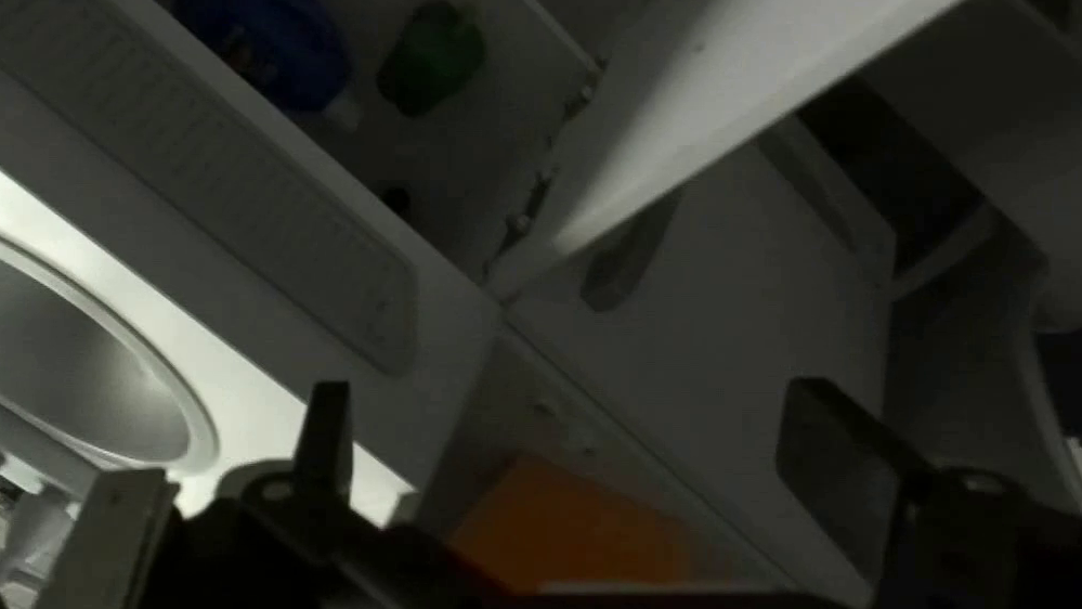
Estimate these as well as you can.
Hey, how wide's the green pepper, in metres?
0.05 m
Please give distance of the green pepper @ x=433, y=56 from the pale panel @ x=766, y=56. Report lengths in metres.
0.22 m
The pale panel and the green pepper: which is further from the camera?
the green pepper
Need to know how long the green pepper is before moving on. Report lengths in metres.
0.07 m
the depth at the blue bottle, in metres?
0.44 m
